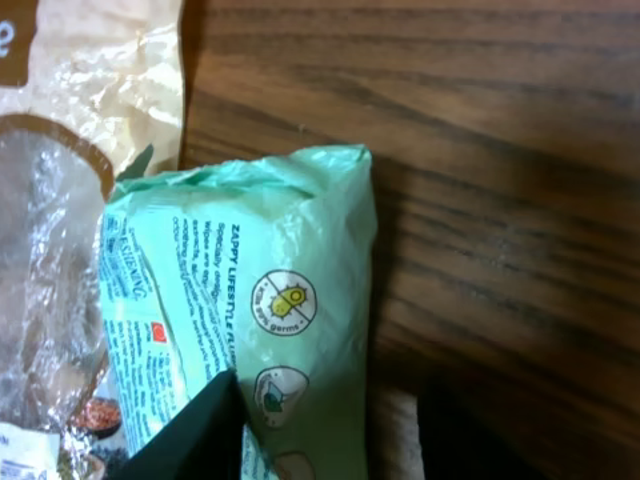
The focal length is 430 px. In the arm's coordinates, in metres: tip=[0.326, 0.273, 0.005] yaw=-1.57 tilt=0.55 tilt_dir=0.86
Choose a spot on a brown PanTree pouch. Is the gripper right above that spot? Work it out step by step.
Brown PanTree pouch: at (52, 74)
Going straight down, the gripper lands at: (343, 396)
Gap right in the image ≈ -0.090 m
Gap up in the image ≈ 0.078 m
Image right, in the arm's axes = (cos(yaw), sin(yaw)) = (cos(-1.57), sin(-1.57)) = (0.001, -1.000)
Image up, in the arm's axes = (-sin(yaw), cos(yaw)) = (1.000, 0.001)
Move = gap right × image right + gap up × image up = -0.090 × (0.001, -1.000) + 0.078 × (1.000, 0.001) = (0.078, 0.090) m
Target = tip + move = (0.326, 0.273) + (0.078, 0.090) = (0.404, 0.363) m
Distance to move = √(0.078² + 0.090²) = 0.119 m
Lined up (within 0.02 m)? 0.119 ≥ 0.02, so no
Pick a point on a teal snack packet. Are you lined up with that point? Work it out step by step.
Teal snack packet: at (236, 247)
Going straight down, the gripper lands at: (343, 396)
Gap right in the image ≈ -0.014 m
Gap up in the image ≈ 0.034 m
Image right, in the arm's axes = (cos(yaw), sin(yaw)) = (cos(-1.57), sin(-1.57)) = (0.001, -1.000)
Image up, in the arm's axes = (-sin(yaw), cos(yaw)) = (1.000, 0.001)
Move = gap right × image right + gap up × image up = -0.014 × (0.001, -1.000) + 0.034 × (1.000, 0.001) = (0.034, 0.014) m
Target = tip + move = (0.326, 0.273) + (0.034, 0.014) = (0.360, 0.287) m
Distance to move = √(0.034² + 0.014²) = 0.037 m
Lined up (within 0.02 m)? 0.037 ≥ 0.02, so no
